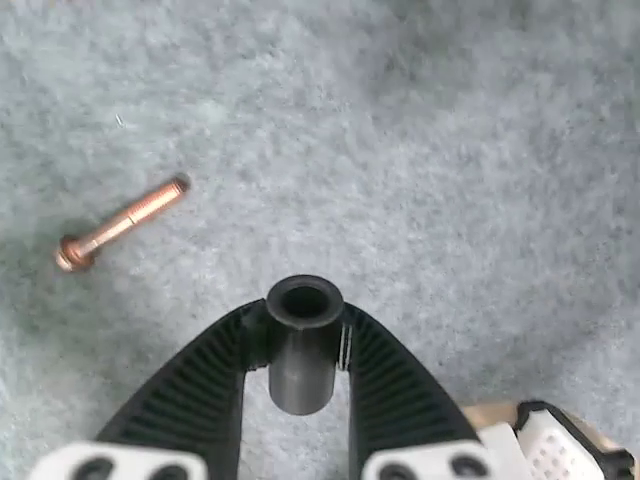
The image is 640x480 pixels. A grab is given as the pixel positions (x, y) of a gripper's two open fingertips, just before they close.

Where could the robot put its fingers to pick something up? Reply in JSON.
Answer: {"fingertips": [[108, 191], [146, 246]]}

